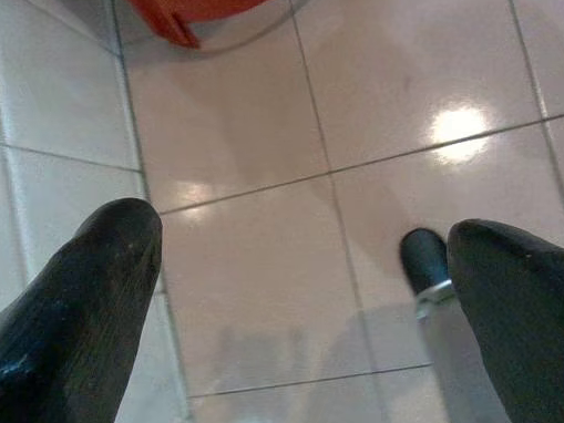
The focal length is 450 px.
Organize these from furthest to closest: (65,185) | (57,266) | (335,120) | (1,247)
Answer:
(335,120), (65,185), (1,247), (57,266)

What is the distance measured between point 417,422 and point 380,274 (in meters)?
0.211

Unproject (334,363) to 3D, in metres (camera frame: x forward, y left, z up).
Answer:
(0.666, -0.076, -0.223)

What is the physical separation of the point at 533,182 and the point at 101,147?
58.8 centimetres

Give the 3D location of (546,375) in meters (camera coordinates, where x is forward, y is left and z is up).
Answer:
(0.070, -0.041, -0.025)

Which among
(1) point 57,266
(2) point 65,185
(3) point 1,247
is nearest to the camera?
(1) point 57,266

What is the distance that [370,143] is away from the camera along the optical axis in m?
0.648

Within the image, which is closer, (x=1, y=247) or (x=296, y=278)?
(x=1, y=247)

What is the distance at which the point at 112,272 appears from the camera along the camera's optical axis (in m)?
0.074

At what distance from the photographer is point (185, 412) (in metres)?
0.710

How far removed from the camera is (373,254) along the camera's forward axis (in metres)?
0.649

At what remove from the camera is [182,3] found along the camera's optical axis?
0.589 m

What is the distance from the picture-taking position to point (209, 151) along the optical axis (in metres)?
0.702

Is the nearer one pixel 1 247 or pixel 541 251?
pixel 541 251

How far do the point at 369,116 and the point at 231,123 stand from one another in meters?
0.211

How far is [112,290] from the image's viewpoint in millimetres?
73

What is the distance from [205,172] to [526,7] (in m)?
0.510

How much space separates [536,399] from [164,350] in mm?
684

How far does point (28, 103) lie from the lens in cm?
49.7

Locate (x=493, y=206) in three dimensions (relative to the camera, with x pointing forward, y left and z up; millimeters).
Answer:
(616, -288, 7)

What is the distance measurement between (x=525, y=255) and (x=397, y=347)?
609 millimetres

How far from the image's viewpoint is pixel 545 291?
0.227ft

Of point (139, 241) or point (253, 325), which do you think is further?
point (253, 325)
